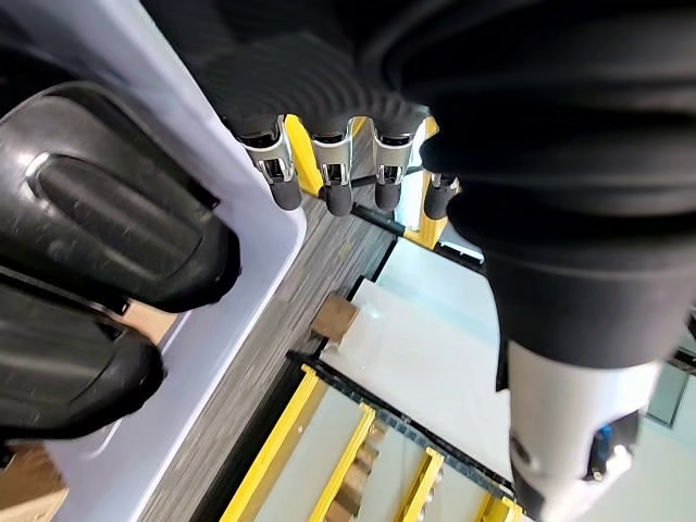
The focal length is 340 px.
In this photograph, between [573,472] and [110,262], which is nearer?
[573,472]

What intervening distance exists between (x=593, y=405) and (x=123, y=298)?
0.40 meters

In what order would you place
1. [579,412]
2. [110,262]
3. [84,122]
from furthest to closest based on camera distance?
[110,262] > [84,122] > [579,412]

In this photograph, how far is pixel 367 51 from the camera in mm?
62

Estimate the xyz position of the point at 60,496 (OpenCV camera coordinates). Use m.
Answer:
(-0.270, 0.197, 0.310)

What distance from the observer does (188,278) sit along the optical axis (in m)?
0.39

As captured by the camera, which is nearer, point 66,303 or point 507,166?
point 507,166

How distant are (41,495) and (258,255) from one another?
294 millimetres

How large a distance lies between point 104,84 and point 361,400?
5.277 ft

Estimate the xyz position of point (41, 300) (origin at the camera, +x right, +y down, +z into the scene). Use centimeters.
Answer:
(-24.6, 1.5, 26.9)

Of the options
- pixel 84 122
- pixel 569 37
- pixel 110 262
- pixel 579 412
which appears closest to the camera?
pixel 569 37

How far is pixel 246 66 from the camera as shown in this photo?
0.246 ft

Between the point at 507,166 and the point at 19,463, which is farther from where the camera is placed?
the point at 19,463

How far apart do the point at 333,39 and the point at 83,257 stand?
33.6 centimetres

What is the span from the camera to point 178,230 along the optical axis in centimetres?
36.1

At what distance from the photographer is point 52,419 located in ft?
1.01

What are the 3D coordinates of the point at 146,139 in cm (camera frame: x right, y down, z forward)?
(-19.0, -12.9, 31.3)

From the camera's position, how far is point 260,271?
418 mm

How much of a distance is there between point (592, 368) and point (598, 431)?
0.050ft

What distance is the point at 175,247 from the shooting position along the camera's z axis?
14.36 inches

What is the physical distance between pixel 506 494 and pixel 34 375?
1802mm

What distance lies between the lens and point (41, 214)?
26.8 centimetres

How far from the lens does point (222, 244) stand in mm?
402
